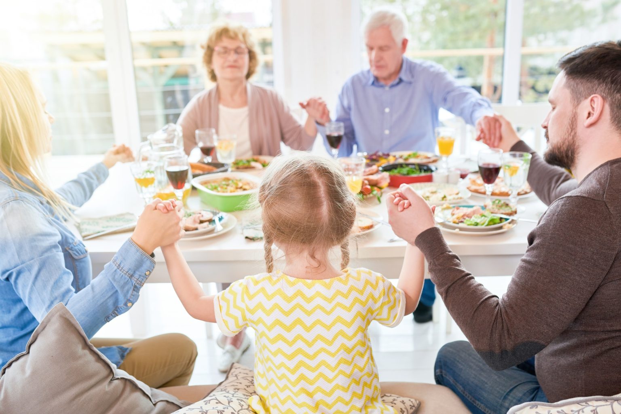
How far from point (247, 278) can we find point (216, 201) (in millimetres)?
713

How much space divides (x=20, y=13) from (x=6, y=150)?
313 cm

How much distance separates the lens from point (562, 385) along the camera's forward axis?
43.4 inches

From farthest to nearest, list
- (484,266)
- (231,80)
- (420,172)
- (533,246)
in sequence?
(231,80) → (420,172) → (484,266) → (533,246)

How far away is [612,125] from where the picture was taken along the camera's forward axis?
1.08 m

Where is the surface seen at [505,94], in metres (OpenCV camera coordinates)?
(1.43, -0.82, 4.05)

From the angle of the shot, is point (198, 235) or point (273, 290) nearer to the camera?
point (273, 290)

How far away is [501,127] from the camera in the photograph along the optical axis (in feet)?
6.31

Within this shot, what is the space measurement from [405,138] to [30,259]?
2301 mm

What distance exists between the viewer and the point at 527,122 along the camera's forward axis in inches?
109

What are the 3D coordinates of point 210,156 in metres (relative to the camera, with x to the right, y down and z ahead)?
(-0.43, -0.22, 2.36)

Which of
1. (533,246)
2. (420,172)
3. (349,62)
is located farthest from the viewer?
(349,62)

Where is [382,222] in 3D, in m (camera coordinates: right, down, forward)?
(0.21, 0.04, 1.58)

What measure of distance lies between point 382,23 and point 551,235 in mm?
2139

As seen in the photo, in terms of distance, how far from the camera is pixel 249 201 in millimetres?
1455

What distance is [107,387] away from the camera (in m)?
1.02

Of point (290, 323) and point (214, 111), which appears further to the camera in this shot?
point (214, 111)

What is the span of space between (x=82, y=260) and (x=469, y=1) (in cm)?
348

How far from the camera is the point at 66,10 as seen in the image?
3852mm

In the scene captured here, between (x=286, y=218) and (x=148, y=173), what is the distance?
0.77 m

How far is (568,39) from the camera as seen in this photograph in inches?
159

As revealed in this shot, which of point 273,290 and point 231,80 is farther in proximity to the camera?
point 231,80

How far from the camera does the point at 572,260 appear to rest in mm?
974
